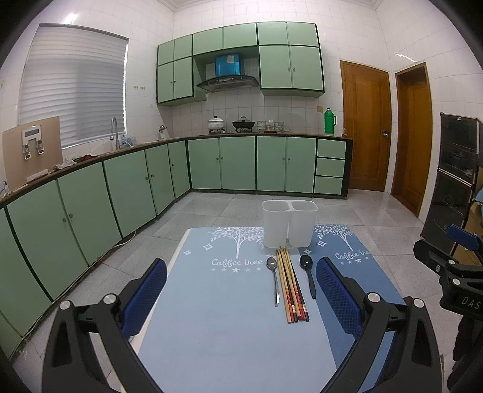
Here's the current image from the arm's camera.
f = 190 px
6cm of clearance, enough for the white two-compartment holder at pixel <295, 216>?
Nope.
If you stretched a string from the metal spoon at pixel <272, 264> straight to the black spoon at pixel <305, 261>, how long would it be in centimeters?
About 8.8cm.
